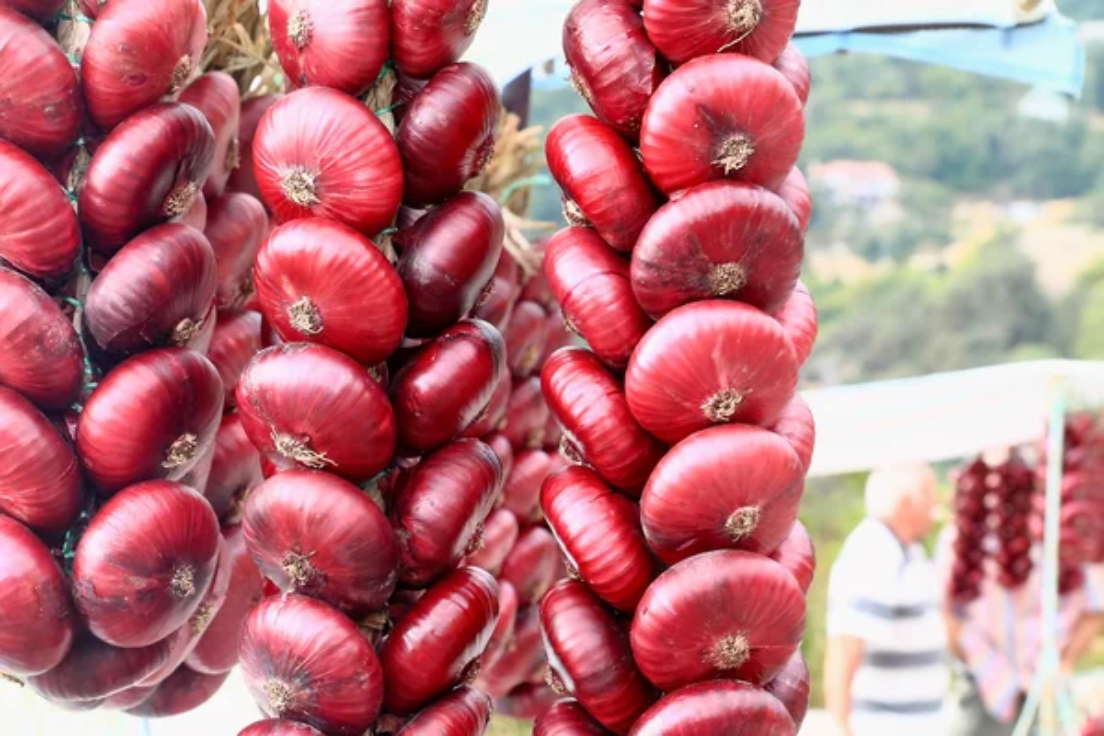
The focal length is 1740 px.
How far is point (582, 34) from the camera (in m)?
0.812
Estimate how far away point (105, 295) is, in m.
0.864
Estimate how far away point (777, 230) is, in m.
0.784
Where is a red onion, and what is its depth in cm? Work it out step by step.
Pixel: (711, 635)
Edge pixels: (633, 643), (803, 598)
Apparent span = sqrt((803 - 633)^2 + (643 - 598)^2) = 176 px
Actual span ≈ 7.8 cm
Depth = focal length * actual span / apparent span = 1740 * 7.8 / 176 = 77.1 cm
